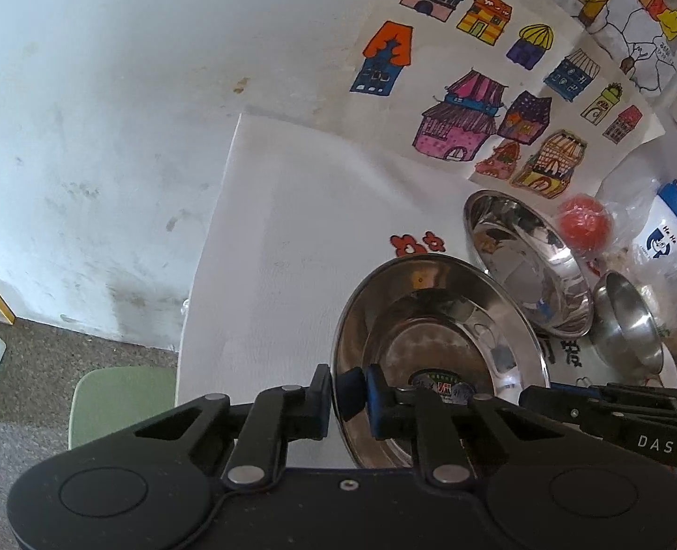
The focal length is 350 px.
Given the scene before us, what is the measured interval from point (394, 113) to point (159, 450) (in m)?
0.334

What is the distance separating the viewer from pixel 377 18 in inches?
9.29

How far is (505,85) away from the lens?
0.278 m

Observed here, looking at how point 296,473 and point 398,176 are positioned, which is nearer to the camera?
point 296,473

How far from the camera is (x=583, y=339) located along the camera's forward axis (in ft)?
0.946

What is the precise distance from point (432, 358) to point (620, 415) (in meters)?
0.112

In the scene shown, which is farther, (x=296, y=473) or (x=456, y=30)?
(x=456, y=30)

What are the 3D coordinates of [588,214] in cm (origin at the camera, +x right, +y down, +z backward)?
(30.0, -7.7, -33.8)

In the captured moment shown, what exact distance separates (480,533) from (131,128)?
16.19 inches

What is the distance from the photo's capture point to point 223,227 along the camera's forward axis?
0.736 feet

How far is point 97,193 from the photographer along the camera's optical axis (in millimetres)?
367

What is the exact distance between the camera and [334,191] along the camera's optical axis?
0.280m

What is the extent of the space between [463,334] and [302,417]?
13.8cm

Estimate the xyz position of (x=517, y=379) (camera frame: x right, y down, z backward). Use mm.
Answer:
(112, 65, -193)

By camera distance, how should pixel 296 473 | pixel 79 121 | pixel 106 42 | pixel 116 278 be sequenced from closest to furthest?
pixel 296 473 < pixel 106 42 < pixel 79 121 < pixel 116 278

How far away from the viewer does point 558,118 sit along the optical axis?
303 mm

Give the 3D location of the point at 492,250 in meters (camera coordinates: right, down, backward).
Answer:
(0.138, -0.023, -0.292)

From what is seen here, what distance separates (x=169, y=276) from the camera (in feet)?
1.686

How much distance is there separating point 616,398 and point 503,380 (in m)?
0.095

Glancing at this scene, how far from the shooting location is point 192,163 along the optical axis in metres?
0.353

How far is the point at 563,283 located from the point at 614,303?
70 millimetres

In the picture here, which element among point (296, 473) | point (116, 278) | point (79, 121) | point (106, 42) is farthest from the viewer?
point (116, 278)

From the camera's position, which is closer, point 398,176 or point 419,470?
point 419,470
